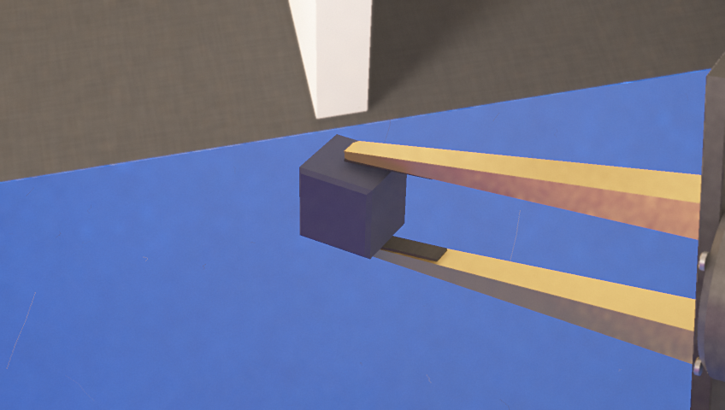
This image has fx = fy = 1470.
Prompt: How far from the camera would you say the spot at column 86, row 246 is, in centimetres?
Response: 57.5 cm

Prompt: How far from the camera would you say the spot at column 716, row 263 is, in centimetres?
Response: 37.8 cm

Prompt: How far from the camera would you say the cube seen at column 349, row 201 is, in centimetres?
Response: 44.2 cm

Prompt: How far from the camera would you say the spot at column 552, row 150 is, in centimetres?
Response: 60.4 cm

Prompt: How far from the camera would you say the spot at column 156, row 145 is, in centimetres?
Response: 168.2 cm

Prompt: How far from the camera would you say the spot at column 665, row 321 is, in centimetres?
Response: 41.4 cm

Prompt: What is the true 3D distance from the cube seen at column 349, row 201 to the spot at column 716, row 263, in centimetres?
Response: 11.6 cm

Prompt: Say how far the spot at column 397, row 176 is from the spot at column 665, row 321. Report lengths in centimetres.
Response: 9.3 cm

